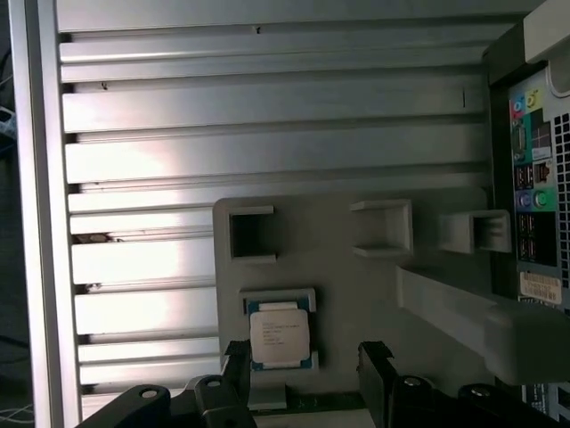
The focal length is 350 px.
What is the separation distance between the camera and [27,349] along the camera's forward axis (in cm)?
106.6

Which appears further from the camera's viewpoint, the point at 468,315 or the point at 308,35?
the point at 308,35

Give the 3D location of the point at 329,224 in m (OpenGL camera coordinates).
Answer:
(0.034, -0.005, -0.273)

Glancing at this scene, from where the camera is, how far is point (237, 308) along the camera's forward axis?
0.27 m

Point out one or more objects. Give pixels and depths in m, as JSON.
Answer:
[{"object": "cpu", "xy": [278, 334], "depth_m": 0.258}]

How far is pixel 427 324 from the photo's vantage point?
0.905 ft

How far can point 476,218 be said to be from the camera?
0.835 ft

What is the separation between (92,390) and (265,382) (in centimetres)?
13.9

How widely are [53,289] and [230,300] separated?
0.14 meters

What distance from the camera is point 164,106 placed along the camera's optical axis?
0.28m

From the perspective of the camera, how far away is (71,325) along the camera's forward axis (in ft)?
0.90

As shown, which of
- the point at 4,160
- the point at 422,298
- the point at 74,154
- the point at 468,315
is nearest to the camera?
the point at 468,315

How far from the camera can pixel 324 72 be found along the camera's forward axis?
279mm

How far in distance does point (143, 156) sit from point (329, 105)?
0.15m

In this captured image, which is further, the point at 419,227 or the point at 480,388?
the point at 419,227

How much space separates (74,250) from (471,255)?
1.028 ft

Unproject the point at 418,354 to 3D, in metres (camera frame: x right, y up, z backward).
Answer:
(0.105, -0.107, -0.276)

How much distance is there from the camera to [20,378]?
1070 mm
